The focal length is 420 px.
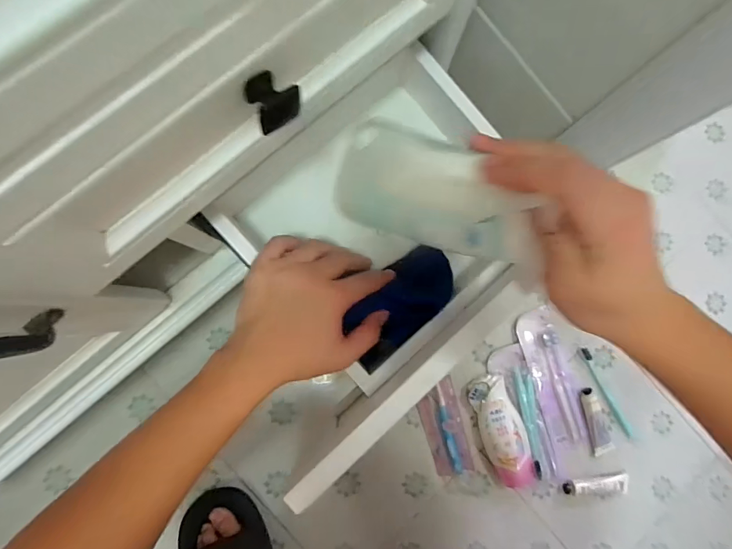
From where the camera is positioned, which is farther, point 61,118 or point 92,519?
point 92,519

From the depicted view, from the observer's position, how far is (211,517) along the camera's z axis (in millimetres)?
613

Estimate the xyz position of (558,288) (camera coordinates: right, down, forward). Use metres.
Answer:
(0.118, 0.009, 0.248)

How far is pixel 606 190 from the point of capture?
0.646ft

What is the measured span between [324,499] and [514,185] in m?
0.596

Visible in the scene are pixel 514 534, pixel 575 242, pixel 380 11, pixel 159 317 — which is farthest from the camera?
pixel 514 534

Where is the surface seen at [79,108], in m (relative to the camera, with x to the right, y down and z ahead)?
(-0.111, -0.065, 0.174)

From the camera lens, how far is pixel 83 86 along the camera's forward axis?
6.53 inches

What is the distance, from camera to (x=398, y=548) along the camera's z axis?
65.2 cm

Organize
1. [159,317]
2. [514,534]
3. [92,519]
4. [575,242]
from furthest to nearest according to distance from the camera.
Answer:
1. [514,534]
2. [159,317]
3. [92,519]
4. [575,242]

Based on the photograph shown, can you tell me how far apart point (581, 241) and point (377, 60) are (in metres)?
0.206

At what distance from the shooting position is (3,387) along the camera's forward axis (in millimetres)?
472

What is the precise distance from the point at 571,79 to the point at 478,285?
0.228m

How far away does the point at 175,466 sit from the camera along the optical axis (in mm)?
322

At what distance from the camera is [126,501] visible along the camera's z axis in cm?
31.6

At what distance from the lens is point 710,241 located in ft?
2.298

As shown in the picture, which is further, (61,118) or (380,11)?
(380,11)

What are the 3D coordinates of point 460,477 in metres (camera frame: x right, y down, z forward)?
(0.151, 0.323, 0.658)

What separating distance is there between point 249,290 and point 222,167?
10.7cm

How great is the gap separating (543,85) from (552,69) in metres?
0.017

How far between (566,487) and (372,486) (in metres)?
0.308

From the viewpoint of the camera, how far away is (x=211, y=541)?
607 millimetres
